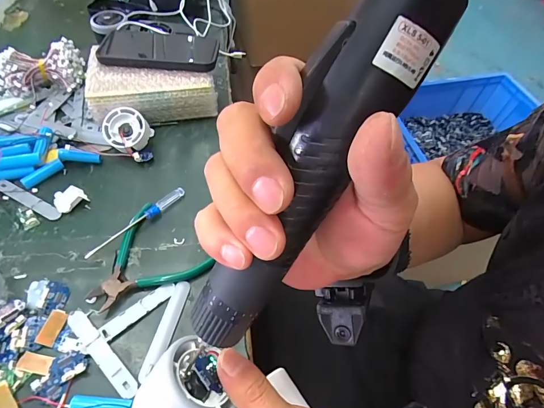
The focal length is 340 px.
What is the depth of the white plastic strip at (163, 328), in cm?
31.6
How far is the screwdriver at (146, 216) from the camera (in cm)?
38.3
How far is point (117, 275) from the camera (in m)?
0.343
